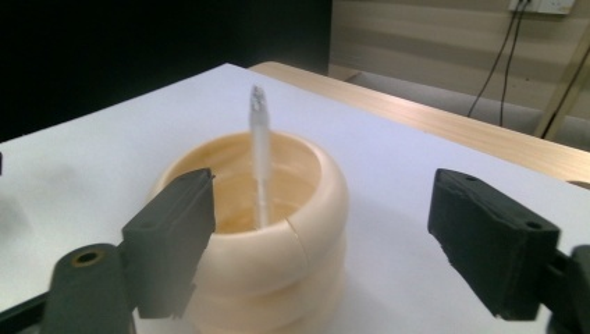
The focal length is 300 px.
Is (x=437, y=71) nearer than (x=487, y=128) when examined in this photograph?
No

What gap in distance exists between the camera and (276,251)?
118 millimetres

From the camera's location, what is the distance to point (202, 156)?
17.5cm

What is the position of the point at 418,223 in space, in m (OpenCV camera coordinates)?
(0.098, 0.045, 0.240)

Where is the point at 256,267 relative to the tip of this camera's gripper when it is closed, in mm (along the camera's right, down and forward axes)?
(-23, 33, 5)

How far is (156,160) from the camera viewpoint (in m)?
0.335

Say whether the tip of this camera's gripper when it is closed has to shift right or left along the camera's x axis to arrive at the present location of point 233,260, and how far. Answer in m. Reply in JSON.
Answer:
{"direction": "left", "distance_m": 0.032}

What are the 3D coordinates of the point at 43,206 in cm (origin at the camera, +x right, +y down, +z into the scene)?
(-24.0, 3.9, 28.7)

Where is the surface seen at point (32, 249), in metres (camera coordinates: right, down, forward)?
(-0.214, 0.068, 0.246)

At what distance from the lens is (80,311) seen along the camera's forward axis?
4.8cm

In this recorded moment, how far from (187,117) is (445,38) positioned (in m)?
1.232

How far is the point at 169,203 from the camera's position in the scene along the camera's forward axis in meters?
0.075

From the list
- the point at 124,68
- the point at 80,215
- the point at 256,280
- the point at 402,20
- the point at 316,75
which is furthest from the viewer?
the point at 402,20

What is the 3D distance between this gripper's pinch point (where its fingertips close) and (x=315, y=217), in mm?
20

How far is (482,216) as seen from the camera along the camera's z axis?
0.236ft

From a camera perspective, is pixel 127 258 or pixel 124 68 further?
pixel 124 68

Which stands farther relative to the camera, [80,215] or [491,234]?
[80,215]

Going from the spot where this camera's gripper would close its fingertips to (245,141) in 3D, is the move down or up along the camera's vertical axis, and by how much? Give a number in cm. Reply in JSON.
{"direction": "up", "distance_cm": 2.2}

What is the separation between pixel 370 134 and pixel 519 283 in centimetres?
29.2

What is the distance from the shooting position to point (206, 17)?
0.871 meters

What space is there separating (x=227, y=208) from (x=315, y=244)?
0.096 m

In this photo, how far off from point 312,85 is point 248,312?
0.437 m

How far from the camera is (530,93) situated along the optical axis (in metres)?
1.165

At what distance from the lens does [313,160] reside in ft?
0.523

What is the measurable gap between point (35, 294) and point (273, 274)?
8.04 inches

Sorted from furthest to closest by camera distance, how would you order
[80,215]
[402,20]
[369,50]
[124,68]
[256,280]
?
[369,50] → [402,20] → [124,68] → [80,215] → [256,280]

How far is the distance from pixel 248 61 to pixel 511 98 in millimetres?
1052
